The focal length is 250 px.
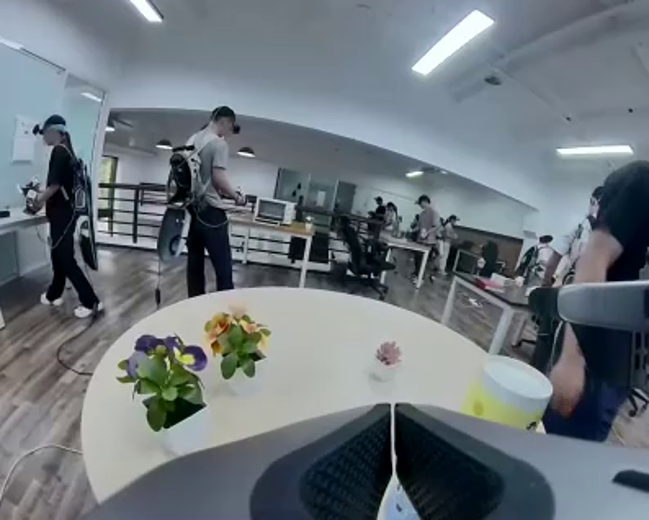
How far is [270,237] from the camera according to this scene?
4076 millimetres

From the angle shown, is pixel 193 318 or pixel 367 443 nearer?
pixel 367 443

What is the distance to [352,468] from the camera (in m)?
0.07

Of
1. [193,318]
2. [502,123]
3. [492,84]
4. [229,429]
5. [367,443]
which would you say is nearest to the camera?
[367,443]

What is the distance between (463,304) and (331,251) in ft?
7.80

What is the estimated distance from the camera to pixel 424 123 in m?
3.46

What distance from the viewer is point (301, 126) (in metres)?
3.43

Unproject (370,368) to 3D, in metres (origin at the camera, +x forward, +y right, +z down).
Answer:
(0.524, 0.097, 0.249)

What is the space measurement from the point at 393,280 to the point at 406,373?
385.5 cm

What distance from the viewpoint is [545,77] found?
1965 millimetres

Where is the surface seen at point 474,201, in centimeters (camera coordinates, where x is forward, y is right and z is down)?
(480.4, 328.6, -139.5)

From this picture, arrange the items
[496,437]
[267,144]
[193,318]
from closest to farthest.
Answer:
[496,437] → [193,318] → [267,144]

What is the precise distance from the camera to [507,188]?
385.2 centimetres

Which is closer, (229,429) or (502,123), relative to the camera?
(229,429)

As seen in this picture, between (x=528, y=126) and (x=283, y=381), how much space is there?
5096 millimetres

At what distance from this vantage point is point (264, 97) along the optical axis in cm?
325.8

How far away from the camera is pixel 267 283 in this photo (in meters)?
3.09

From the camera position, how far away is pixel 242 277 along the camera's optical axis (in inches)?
123.90

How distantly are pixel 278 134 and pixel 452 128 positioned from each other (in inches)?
121.98

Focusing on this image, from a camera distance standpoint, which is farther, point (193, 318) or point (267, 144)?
point (267, 144)

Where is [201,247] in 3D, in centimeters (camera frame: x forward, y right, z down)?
(209.6, -104.0, -11.3)

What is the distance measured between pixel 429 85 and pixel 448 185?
2.23m

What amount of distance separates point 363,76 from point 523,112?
2579 mm
